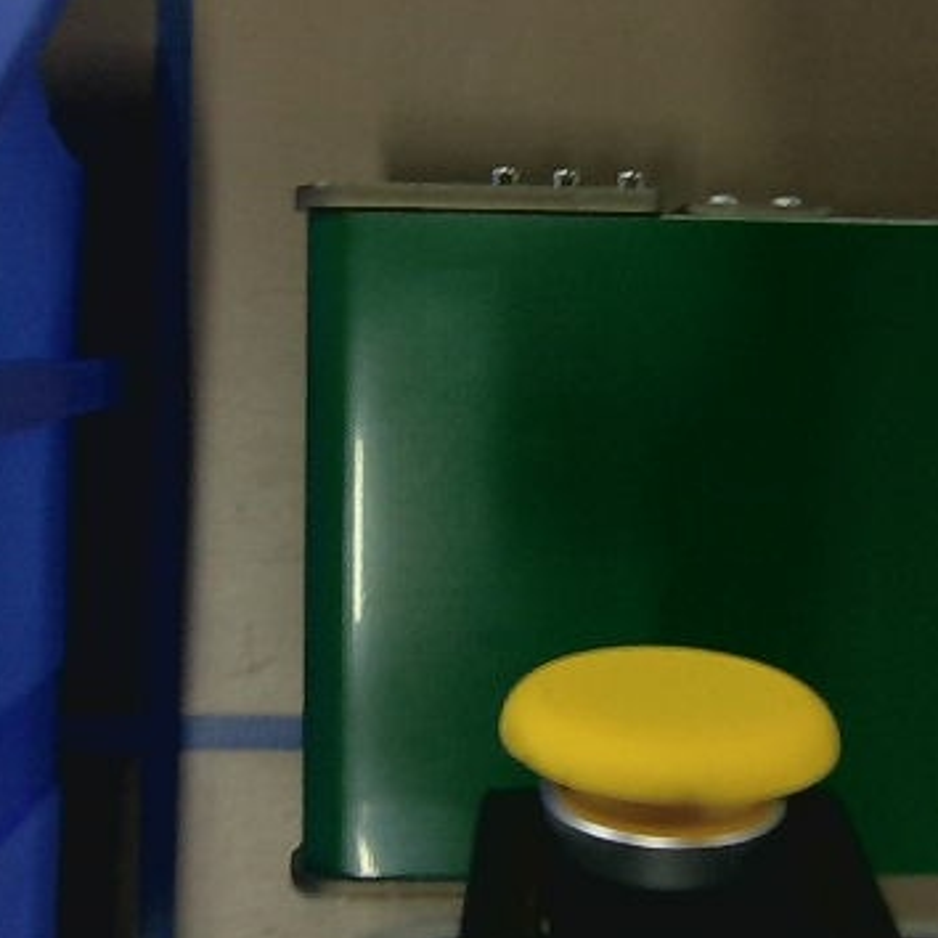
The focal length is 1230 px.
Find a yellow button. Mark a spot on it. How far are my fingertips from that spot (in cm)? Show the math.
Where the fingertips would meet: at (677, 864), depth ≈ 16.0 cm
Yellow button: at (695, 729), depth ≈ 13.8 cm
Ahead = object depth - fingertip depth = 13.8 - 16.0 = -2.2 cm
Right of the fingertips ≈ 0.0 cm
Down from the fingertips ≈ -2.3 cm
Distance = sqrt(ahead^2 + right^2 + down^2) = sqrt((-2.2)^2 + 0.0^2 + (-2.3)^2) = 3.2 cm
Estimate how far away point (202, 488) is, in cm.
33.9
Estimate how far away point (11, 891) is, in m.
0.309
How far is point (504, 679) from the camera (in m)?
0.278
